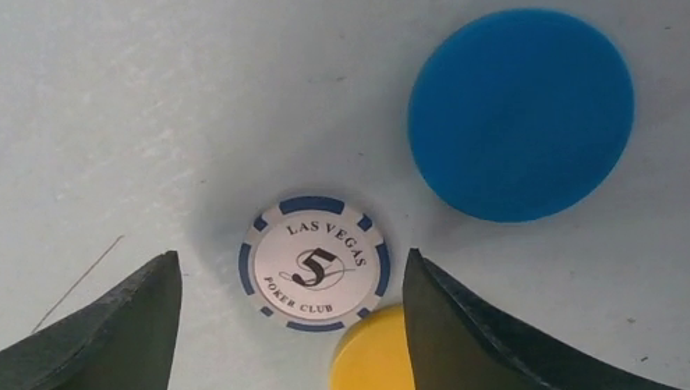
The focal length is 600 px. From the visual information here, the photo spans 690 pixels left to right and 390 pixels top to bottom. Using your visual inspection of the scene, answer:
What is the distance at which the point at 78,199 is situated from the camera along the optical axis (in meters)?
0.155

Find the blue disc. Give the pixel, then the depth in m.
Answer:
(520, 114), 0.140 m

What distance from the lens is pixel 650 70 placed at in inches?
5.54

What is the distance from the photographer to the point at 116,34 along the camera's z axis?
0.138 m

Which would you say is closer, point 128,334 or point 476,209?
point 128,334

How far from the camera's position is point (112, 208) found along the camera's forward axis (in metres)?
0.155

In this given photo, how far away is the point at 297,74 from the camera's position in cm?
14.1

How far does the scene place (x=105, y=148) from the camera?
149mm

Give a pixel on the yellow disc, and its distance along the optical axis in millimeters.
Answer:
[379, 379], 170 millimeters

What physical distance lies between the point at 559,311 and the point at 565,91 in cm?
6.2

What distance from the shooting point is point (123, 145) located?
0.149 m

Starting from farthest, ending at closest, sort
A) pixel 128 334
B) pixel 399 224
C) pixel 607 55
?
pixel 399 224, pixel 607 55, pixel 128 334

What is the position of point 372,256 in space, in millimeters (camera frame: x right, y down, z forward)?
(7, 16, 159)

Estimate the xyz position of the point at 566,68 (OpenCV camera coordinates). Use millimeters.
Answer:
(48, -28, 136)

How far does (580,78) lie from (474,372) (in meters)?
0.076

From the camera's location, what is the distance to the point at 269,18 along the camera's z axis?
0.136 metres

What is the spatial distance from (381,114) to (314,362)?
7.6 centimetres

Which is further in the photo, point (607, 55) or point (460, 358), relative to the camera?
point (607, 55)
